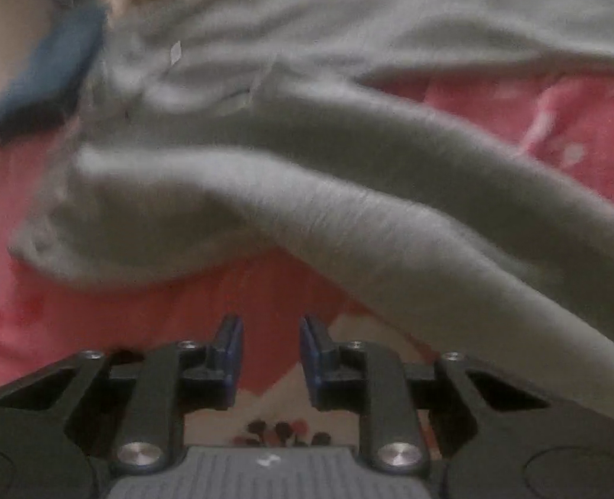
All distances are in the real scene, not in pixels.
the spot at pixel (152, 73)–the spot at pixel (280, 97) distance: 18.8 cm
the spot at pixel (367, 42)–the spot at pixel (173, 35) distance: 24.2 cm
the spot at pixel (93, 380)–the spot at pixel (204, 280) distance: 20.4 cm
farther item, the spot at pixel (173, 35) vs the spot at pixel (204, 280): the spot at pixel (173, 35)
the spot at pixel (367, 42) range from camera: 28.6 cm
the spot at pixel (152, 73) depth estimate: 39.7 cm
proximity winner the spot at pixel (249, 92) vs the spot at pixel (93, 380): the spot at pixel (93, 380)
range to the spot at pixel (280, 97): 28.8 cm
